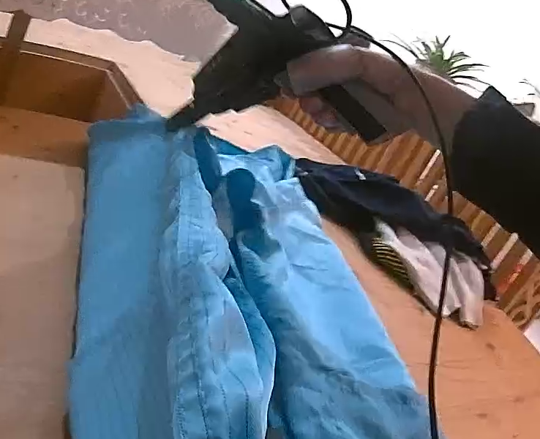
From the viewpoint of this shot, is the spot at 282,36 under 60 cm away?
yep
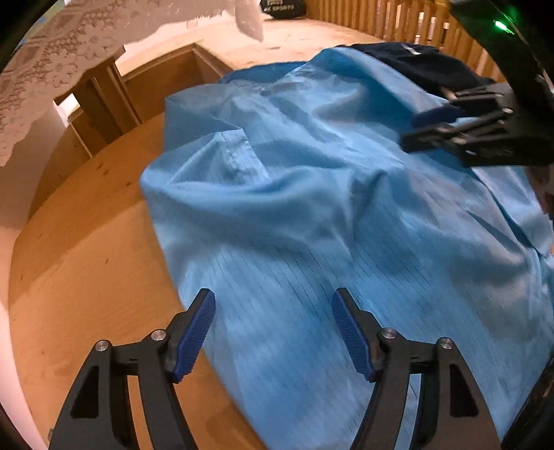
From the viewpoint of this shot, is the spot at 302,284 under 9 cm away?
nope
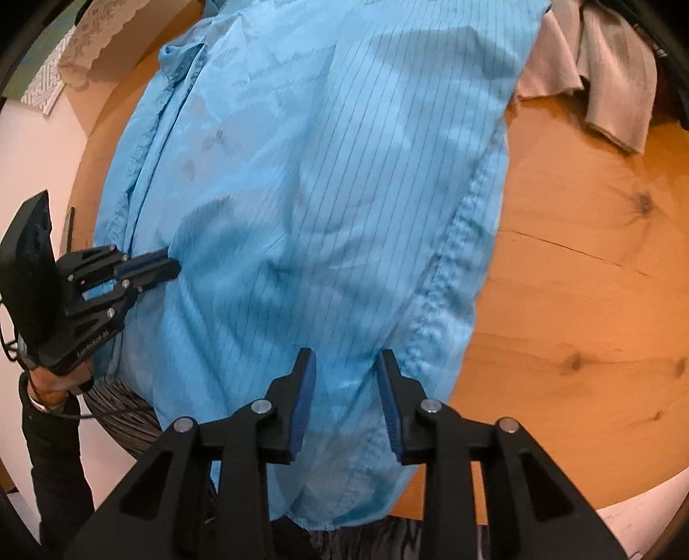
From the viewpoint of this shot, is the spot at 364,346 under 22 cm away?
yep
